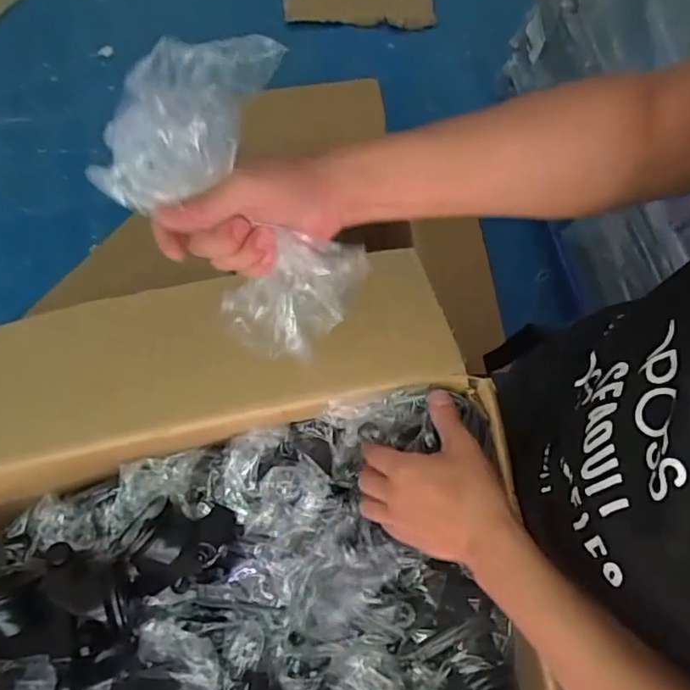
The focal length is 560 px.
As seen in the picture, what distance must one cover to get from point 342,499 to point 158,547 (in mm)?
153

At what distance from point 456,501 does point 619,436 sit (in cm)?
11.8

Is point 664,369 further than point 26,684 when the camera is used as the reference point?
No

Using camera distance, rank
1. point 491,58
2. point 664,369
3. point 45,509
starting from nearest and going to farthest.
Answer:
1. point 664,369
2. point 45,509
3. point 491,58

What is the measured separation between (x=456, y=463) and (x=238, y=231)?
21.9cm

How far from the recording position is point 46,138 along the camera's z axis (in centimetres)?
140.2

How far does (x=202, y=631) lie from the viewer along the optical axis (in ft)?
1.563

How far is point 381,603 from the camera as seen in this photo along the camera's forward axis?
1.483 ft

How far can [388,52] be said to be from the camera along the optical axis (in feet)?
5.232

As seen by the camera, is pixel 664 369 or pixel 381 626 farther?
pixel 381 626

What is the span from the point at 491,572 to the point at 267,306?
239 millimetres

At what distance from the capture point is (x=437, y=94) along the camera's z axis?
5.393 ft

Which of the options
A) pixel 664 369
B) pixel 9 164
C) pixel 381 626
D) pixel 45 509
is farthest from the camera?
pixel 9 164

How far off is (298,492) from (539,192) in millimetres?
303

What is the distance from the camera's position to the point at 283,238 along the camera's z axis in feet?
1.202

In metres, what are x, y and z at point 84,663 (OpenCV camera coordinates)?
(-0.199, 0.244, 0.420)

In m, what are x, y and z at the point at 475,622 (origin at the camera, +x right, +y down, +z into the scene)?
(0.120, 0.256, 0.494)

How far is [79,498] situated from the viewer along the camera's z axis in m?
0.495

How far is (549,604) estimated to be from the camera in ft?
1.064

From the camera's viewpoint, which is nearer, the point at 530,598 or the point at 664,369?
the point at 664,369

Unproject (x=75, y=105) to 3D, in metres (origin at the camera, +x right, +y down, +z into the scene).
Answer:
(-0.655, -0.581, 1.439)

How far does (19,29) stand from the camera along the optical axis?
1.405m

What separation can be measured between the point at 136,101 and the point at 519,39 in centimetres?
120.4
